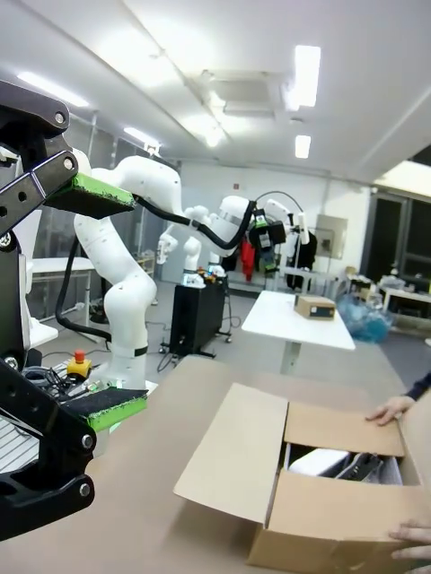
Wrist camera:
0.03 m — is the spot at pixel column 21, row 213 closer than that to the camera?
no

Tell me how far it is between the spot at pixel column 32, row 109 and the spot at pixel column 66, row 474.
0.115 m

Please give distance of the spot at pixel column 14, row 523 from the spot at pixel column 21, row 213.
0.086 m

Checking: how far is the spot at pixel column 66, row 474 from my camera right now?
0.087 m

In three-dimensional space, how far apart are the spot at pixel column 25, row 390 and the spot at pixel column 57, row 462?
0.034 m

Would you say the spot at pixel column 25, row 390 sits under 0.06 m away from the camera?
no

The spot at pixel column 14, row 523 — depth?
0.060 m

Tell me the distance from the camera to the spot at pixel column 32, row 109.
0.079 m

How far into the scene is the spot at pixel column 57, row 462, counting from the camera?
0.088 m

